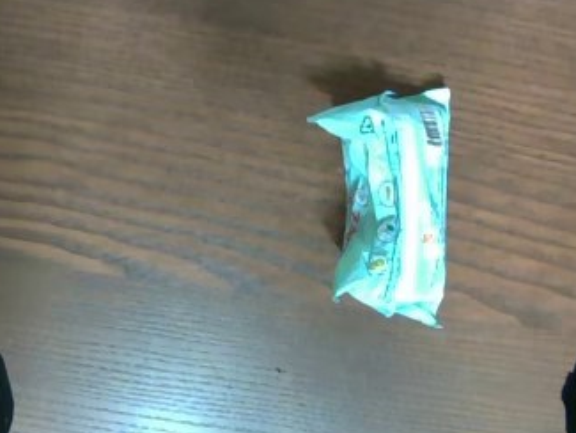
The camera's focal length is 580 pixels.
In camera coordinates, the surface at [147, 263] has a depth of 31.5cm.
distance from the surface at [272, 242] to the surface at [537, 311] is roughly 15.5cm
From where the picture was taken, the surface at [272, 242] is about 31.9cm away.
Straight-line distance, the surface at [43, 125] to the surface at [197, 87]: 8.7cm.
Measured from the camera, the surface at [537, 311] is 32.9cm away.
